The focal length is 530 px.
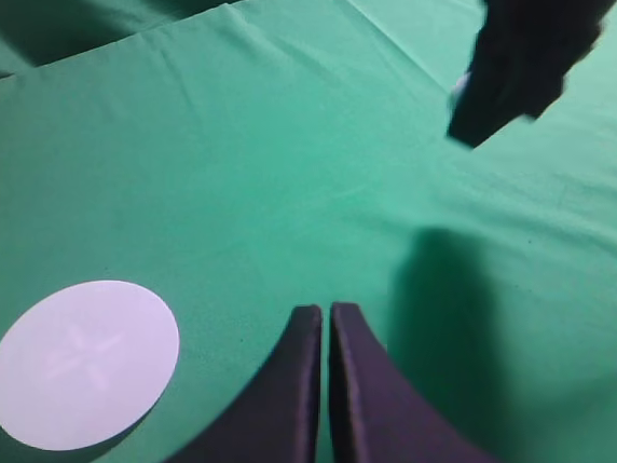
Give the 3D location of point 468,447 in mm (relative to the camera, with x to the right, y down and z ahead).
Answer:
(20, 27, 69)

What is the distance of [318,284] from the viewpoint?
379 millimetres

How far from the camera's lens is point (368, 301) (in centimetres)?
36.5

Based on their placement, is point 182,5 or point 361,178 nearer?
point 361,178

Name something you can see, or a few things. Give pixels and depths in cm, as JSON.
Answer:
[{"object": "white round plate", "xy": [80, 361], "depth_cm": 35.8}]

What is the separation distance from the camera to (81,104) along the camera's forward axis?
55.6 cm

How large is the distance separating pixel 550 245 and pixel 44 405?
349 millimetres

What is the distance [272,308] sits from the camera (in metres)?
0.372

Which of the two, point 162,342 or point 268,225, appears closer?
point 162,342

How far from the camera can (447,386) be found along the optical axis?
1.058 ft

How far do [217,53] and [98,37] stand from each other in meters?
0.167

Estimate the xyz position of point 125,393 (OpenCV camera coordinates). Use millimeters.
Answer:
(-114, 101, 343)

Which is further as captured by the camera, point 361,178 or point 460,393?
point 361,178

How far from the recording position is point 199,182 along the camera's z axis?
1.507 ft

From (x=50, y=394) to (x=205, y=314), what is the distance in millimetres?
105

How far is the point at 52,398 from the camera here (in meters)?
0.343

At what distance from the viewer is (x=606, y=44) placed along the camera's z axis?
50.7 cm

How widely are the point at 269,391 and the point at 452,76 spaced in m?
0.483
